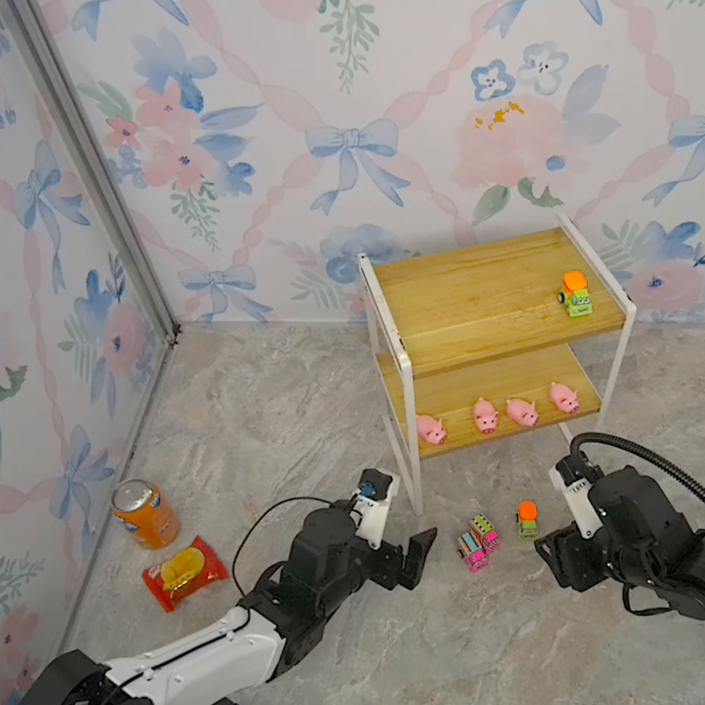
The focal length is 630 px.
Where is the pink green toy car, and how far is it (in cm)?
(483, 529), 92.7 cm
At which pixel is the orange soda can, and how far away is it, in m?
(141, 505), 0.862 m
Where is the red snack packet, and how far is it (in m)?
(193, 566), 0.902 m
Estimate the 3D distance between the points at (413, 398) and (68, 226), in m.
0.613
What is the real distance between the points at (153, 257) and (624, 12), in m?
0.852
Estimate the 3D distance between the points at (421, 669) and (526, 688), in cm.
13.9
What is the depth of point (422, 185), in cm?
103.5
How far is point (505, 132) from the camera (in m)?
0.961
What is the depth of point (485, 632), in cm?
86.7
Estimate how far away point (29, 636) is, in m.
0.859
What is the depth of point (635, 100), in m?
0.922
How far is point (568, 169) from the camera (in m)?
1.009
